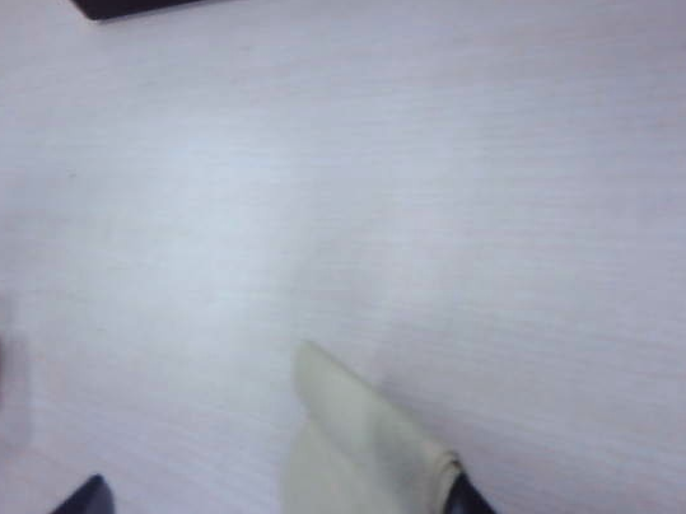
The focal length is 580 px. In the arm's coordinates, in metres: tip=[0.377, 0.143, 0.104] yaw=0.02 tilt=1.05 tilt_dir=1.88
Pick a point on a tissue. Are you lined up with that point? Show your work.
Tissue: pixel (355, 465)
Spot straight below the gripper: (406, 500)
Error right in the picture ≈ -0.016 m
Error up in the picture ≈ 0.009 m
Picture right, in the arm's axes = (cos(yaw), sin(yaw)) = (cos(0.02), sin(0.02)) = (1.000, 0.020)
Picture up, in the arm's axes = (-sin(yaw), cos(yaw)) = (-0.020, 1.000)
Move = error right × picture right + error up × picture up = -0.016 × (1.000, 0.020) + 0.009 × (-0.020, 1.000) = (-0.016, 0.009) m
Goal = tip + move = (0.377, 0.143) + (-0.016, 0.009) = (0.361, 0.152) m
Length of the move = √((-0.016)² + 0.009²) = 0.018 m
Lined up (within 0.02 m)? 0.018 < 0.02, so yes
